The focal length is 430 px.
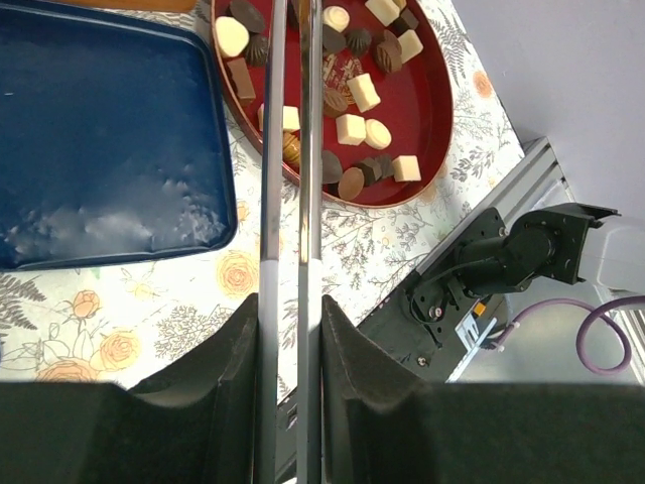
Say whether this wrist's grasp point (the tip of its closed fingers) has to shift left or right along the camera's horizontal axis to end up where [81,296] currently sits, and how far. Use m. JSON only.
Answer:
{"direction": "left", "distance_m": 0.154}

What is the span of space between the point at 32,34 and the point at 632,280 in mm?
498

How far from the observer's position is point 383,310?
0.441m

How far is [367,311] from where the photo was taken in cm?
43.0

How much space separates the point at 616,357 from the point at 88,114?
795 millimetres

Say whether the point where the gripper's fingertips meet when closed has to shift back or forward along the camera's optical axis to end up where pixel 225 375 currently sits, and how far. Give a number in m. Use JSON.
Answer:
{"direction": "back", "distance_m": 0.070}

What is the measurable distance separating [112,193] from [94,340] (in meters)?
0.105

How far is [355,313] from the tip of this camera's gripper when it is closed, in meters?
0.280

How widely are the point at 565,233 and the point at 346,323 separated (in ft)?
1.174

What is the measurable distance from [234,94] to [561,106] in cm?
52.8

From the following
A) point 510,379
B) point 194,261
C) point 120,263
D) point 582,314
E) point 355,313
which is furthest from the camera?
point 582,314

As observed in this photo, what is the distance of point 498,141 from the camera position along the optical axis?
61.9 cm

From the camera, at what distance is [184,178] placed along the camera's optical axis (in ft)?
1.112

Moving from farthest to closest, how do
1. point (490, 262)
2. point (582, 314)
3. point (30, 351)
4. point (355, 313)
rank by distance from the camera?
point (582, 314) → point (490, 262) → point (355, 313) → point (30, 351)

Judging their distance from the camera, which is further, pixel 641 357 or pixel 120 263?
pixel 641 357

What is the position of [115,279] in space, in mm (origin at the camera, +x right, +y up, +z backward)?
(-147, -27, -299)

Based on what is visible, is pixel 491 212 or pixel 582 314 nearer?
pixel 491 212

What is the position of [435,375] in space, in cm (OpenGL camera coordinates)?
(11.9, -14.2, -46.4)

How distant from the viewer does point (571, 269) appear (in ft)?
1.312

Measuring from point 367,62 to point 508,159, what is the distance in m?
0.271

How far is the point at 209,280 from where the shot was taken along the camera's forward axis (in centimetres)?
33.9

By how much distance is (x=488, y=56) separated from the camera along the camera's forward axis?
0.679m

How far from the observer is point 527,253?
419mm

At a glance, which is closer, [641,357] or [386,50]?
[386,50]

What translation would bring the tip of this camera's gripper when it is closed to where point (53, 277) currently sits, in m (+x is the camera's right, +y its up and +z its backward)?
(-0.168, -0.003, -0.128)

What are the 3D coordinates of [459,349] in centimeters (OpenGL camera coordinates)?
(15.2, -12.1, -49.4)

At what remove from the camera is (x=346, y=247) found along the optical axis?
16.82 inches
